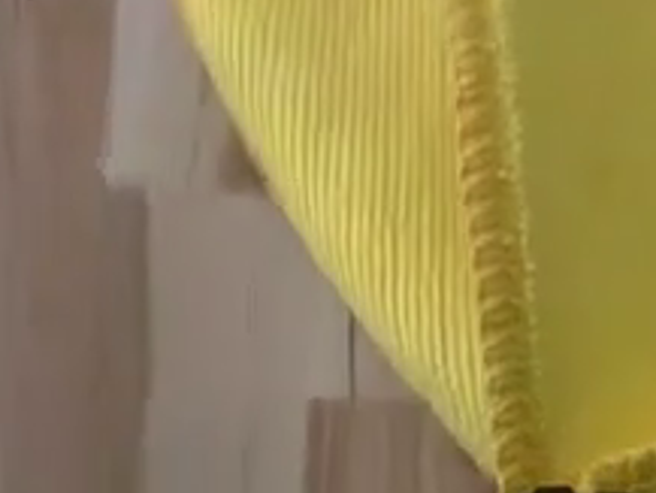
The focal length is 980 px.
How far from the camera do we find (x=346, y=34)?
0.595 feet

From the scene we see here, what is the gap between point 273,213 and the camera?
0.194 meters

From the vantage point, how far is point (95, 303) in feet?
0.665

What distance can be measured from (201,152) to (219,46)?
2.4 cm

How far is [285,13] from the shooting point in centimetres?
18.4

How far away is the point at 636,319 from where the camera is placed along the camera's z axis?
0.513 feet

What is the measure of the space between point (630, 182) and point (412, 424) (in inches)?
2.36

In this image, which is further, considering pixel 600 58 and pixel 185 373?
pixel 185 373

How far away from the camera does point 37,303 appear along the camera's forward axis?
0.206 m

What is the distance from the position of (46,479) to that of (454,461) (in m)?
0.080

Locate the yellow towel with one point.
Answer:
[566,461]

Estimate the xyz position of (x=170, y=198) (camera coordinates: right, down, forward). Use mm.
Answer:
(-30, -9, 203)

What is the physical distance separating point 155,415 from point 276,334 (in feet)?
0.093

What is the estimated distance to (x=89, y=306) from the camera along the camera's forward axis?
0.203 m

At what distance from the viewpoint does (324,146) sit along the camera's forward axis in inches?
6.98

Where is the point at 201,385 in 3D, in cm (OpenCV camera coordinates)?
(-2.4, 2.7, 19.4)

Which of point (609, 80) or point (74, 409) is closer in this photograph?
point (609, 80)
